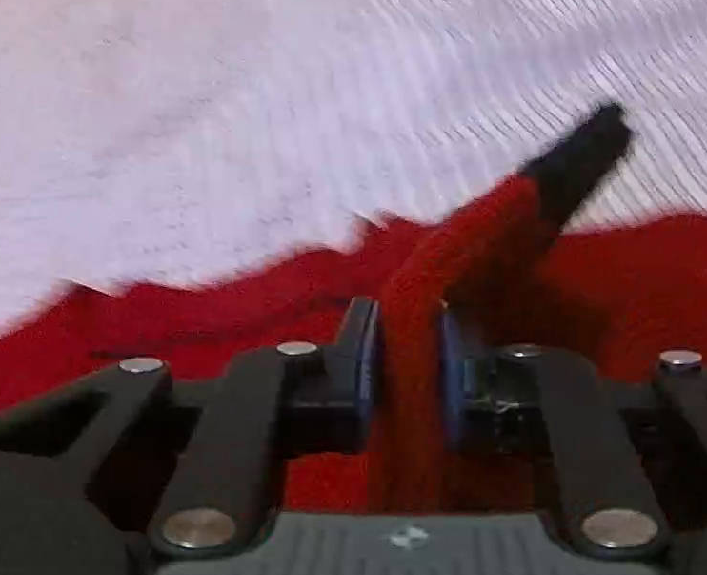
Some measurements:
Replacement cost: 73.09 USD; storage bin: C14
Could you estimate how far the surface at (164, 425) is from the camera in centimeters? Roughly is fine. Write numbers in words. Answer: nine centimetres
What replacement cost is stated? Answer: 73.09 USD
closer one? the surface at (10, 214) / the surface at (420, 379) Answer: the surface at (420, 379)
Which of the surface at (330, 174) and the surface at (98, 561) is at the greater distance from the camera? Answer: the surface at (330, 174)
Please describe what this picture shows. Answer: A dark mechanical gripper holds a strip of soft red material with a black end, with more red fabric beneath it and a pale, finely ribbed surface behind.
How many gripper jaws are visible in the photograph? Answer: Two jaws
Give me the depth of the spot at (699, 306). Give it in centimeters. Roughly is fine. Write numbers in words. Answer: twenty-four centimetres
